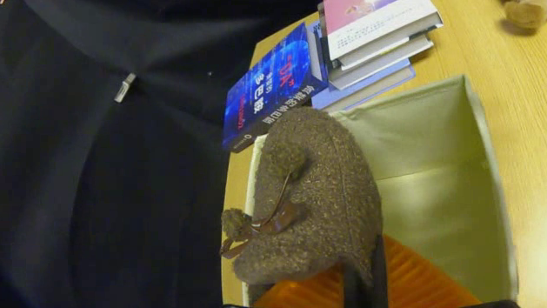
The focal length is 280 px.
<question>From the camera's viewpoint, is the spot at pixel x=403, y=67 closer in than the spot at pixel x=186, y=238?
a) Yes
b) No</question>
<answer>a)</answer>
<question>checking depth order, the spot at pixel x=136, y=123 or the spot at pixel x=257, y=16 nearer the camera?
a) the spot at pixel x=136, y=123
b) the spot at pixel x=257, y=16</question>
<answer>b)</answer>
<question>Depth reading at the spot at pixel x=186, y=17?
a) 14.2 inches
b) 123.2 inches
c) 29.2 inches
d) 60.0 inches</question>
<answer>c)</answer>
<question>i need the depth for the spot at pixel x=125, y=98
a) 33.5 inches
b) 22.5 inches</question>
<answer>a)</answer>
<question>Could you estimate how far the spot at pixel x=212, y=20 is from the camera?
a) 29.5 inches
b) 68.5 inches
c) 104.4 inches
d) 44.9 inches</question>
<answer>a)</answer>
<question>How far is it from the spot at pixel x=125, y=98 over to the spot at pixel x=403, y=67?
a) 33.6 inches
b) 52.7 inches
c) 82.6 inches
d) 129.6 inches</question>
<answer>a)</answer>
